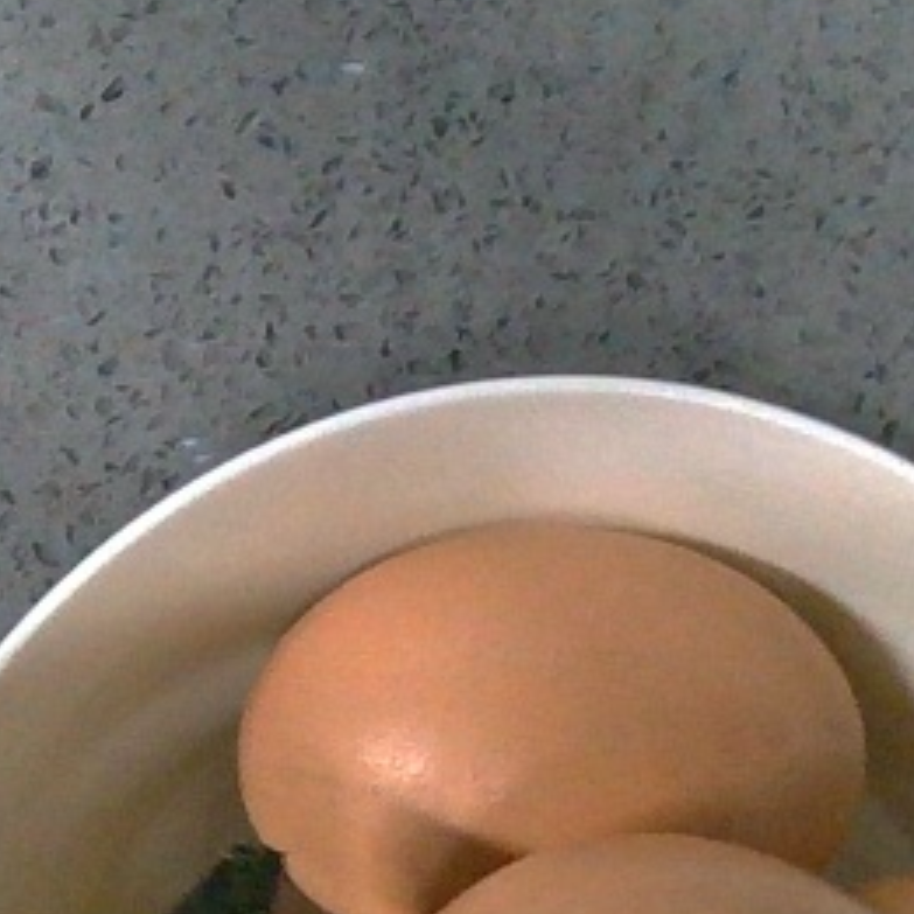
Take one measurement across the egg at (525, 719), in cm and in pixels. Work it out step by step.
True span ≈ 5.4 cm
Opposite edges: (238, 768), (839, 666)
Span in the image = sqrt((839 - 238)^2 + (768 - 666)^2) = 610 px
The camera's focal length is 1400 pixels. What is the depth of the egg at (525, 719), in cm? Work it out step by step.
Depth = focal length * true span / span in the image = 1400 * 5.4 / 610 = 12.4 cm
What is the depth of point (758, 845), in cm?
11.5
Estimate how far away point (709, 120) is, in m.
0.181
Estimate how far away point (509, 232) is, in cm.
17.4
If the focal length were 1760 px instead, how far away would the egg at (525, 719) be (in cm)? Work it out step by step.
Depth = focal length * true span / span in the image = 1760 * 5.4 / 610 = 15.6 cm
